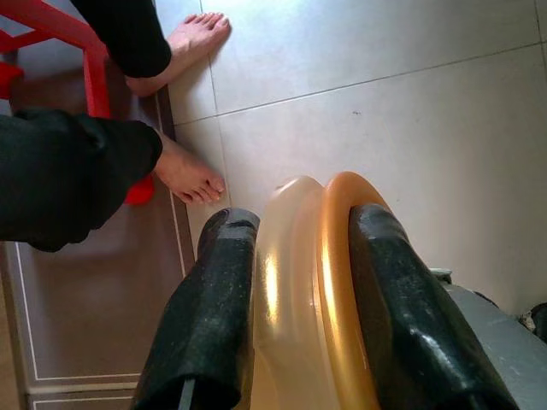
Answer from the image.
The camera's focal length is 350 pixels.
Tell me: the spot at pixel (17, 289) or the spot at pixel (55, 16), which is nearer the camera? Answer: The spot at pixel (55, 16)
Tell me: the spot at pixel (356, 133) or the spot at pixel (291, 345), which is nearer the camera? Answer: The spot at pixel (291, 345)
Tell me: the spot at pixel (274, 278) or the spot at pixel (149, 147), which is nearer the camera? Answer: The spot at pixel (274, 278)
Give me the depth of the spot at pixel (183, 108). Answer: 0.710 metres
